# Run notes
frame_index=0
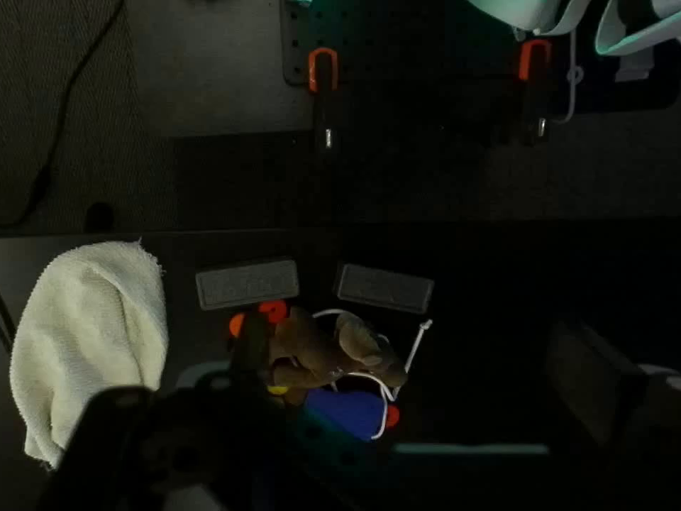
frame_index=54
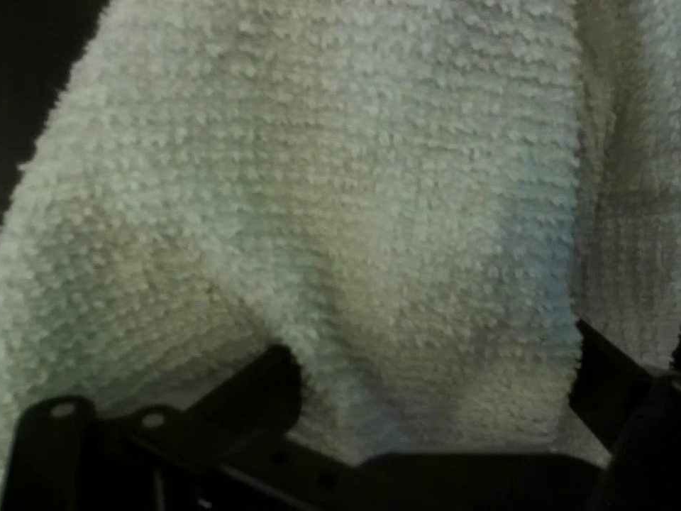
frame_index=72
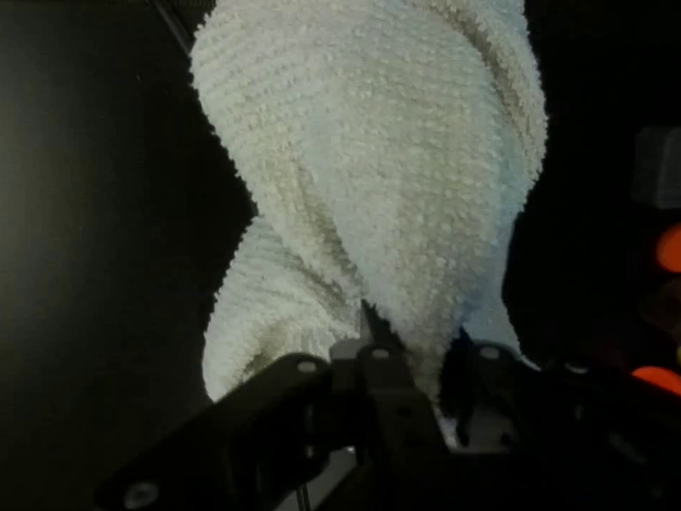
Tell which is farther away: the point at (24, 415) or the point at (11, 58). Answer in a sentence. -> The point at (24, 415) is deeper.
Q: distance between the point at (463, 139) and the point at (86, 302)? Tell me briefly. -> Straight line: 0.3m.
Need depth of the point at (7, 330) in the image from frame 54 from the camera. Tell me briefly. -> 0.1m or so.
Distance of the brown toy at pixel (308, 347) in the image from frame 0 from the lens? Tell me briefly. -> Approximately 0.6m.
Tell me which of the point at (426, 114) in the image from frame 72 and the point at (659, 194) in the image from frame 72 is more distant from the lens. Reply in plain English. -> The point at (659, 194) in the image from frame 72, by depth.
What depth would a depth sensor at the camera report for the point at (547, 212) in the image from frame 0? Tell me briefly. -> Maybe 1.5m.
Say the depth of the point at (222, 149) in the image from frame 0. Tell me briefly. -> 1.4m or so.
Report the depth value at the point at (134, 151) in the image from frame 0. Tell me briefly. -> Looks like 1.3m.
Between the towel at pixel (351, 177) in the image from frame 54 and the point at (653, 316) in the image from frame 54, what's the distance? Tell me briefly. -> Around 0.1m, point to point.
